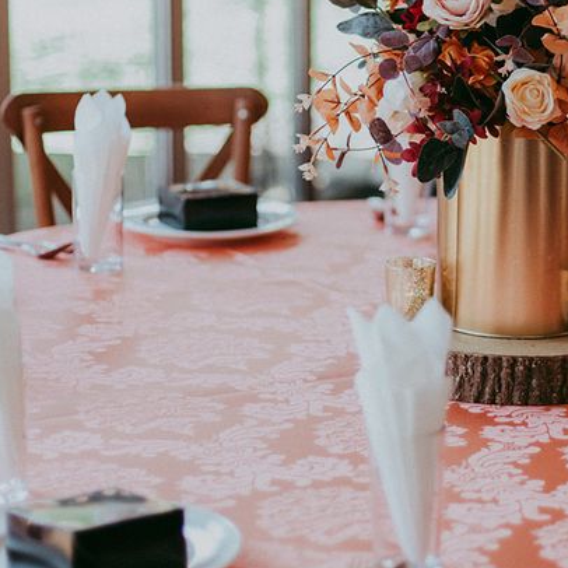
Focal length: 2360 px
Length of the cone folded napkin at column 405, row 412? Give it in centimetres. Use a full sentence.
The estimate for the length of the cone folded napkin at column 405, row 412 is 20 centimeters.
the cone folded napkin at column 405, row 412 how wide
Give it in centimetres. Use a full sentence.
Width-wise, the cone folded napkin at column 405, row 412 comes in at 7 centimeters.
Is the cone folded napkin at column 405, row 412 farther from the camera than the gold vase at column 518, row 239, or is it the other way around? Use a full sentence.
In this photo, of the cone folded napkin at column 405, row 412 and the gold vase at column 518, row 239, the more distant one is the gold vase.
